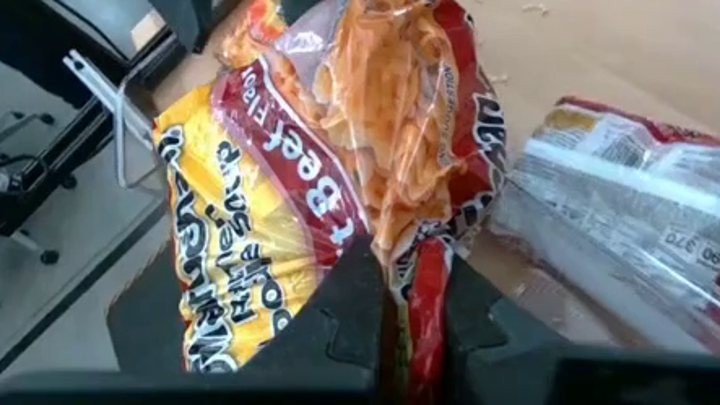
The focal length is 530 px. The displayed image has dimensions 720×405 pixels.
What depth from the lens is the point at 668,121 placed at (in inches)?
12.92

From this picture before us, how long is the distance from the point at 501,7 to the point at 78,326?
2.045 m

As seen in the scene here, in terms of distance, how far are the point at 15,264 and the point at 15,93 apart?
1.329 m

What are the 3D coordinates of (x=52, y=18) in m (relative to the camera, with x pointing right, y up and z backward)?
(-0.351, 0.209, -0.567)

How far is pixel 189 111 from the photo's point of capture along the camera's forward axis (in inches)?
5.77

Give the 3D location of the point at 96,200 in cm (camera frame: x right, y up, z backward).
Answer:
(-119.3, 0.8, -232.1)

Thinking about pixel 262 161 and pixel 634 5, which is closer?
pixel 262 161

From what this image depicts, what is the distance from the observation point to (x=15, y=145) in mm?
2839

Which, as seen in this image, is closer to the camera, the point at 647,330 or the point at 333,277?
the point at 333,277

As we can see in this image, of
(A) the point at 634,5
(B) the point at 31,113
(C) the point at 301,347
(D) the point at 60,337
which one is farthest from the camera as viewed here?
(B) the point at 31,113

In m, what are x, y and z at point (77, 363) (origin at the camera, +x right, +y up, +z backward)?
(-1.020, -0.579, -1.875)

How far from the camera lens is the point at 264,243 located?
0.401ft

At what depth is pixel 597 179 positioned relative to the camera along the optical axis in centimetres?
29.1

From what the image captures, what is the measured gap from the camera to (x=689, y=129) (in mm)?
320

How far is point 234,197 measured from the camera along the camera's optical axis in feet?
0.428

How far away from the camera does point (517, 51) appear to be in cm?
40.9

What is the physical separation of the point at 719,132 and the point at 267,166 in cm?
29.7

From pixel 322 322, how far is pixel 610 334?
273 millimetres

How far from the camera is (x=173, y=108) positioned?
5.93 inches

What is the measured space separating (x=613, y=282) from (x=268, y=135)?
22.2 cm

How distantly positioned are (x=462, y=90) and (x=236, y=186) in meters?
0.059

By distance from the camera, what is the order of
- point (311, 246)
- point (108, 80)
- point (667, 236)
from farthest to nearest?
point (108, 80) > point (667, 236) > point (311, 246)

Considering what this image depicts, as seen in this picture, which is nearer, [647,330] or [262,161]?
[262,161]
